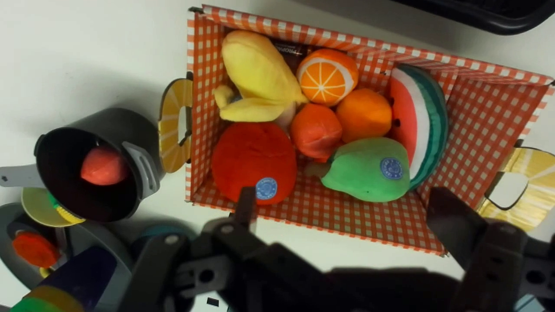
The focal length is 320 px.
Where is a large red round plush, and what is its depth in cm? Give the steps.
Location: (253, 156)
Edge pixels: (211, 163), (296, 163)
Size in the image = 296 − 211 = 85 px
Physical size ≈ 7.6 cm
Distance = focal length × physical size / size in the image = 320 × 7.6 / 85 = 28.6 cm
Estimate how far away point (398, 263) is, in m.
0.461
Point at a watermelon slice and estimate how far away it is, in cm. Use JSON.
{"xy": [419, 130], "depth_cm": 28.4}
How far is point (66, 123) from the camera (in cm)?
39.7
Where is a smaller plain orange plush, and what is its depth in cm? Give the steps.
Location: (363, 112)
Edge pixels: (338, 118), (391, 108)
Size in the image = √((391 − 338)² + (118 − 108)²) = 54 px
Physical size ≈ 4.9 cm
Distance = focal length × physical size / size in the image = 320 × 4.9 / 54 = 29.0 cm
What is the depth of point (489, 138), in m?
0.265
